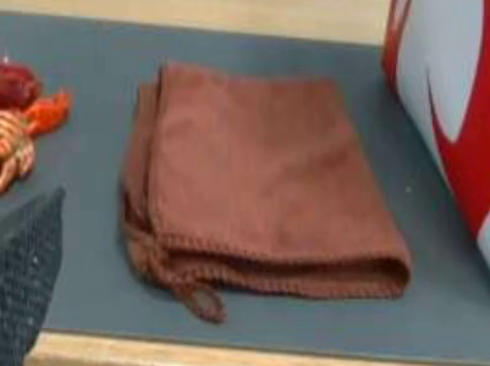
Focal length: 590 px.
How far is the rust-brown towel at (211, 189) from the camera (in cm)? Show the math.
Physical size ≈ 14.9 cm
Endpoints: (122, 202), (369, 168)
Size in the image = √((369 − 122)² + (202 − 168)²) = 249 px
Depth = focal length × physical size / size in the image = 590 × 14.9 / 249 = 35.3 cm
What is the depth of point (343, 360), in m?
0.257
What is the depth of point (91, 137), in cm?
40.3
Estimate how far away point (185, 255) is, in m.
0.285
